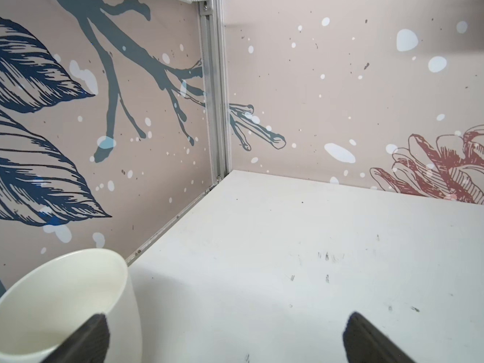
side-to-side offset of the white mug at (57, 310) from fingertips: 12.7 cm left.
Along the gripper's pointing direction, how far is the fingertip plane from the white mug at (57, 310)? About 6.4 cm.
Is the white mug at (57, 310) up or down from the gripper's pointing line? Down.
